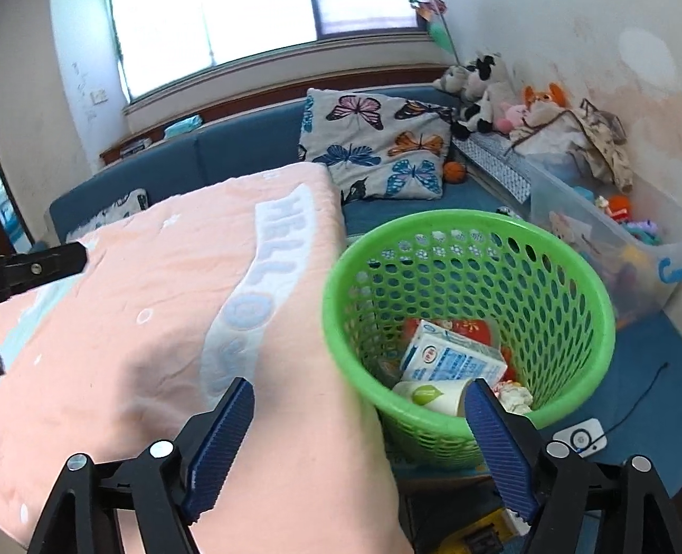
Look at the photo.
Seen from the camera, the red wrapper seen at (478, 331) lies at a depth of 14.5 inches.
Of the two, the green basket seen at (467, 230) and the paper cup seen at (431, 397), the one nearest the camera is the paper cup.
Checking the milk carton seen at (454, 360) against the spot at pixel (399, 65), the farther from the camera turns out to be the spot at pixel (399, 65).
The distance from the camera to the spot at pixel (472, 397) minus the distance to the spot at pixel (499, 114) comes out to -34.5 inches.
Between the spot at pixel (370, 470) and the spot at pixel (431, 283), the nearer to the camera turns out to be the spot at pixel (370, 470).
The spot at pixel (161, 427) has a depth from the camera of 8.5 inches.
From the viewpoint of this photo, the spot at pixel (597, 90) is 23.2 inches away.
